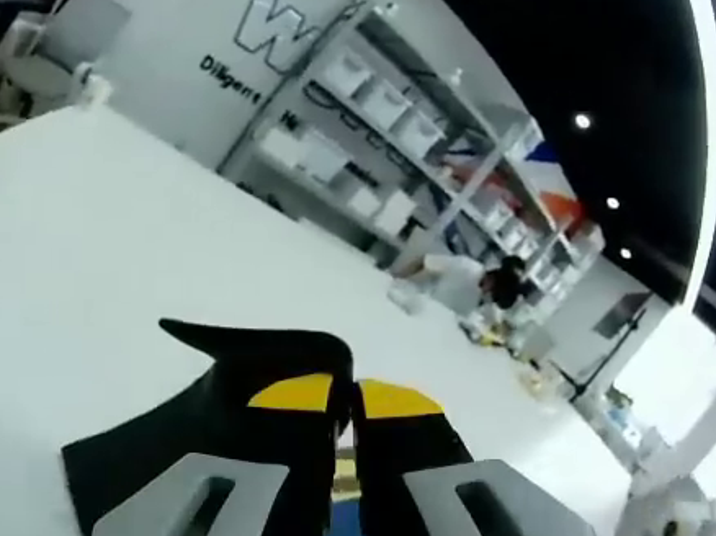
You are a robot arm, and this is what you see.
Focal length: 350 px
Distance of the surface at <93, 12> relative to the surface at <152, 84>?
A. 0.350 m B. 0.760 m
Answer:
B.
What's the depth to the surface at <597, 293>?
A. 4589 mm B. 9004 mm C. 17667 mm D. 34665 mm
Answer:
A.
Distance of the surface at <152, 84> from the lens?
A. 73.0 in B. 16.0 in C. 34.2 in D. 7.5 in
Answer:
A.
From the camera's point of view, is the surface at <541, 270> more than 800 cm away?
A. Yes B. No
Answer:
B.
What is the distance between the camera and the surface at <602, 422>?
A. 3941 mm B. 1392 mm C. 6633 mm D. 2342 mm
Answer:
D.
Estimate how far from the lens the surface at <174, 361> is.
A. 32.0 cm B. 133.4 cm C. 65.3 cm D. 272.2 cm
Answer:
A.
